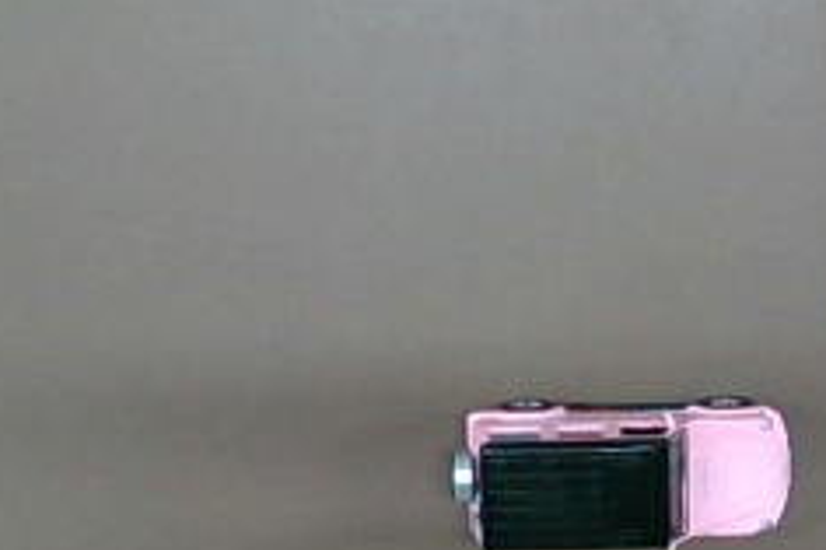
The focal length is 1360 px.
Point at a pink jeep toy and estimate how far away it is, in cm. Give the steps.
Location: (547, 478)
Edges: (453, 478), (789, 472)
Span in the image = √((789 - 453)² + (478 - 472)²) = 336 px
Actual span ≈ 12.9 cm
Distance from the camera = focal length × actual span / span in the image = 1360 × 12.9 / 336 = 52.2 cm
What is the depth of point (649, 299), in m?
0.54
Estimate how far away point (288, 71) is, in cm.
52.9
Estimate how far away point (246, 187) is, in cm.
53.4
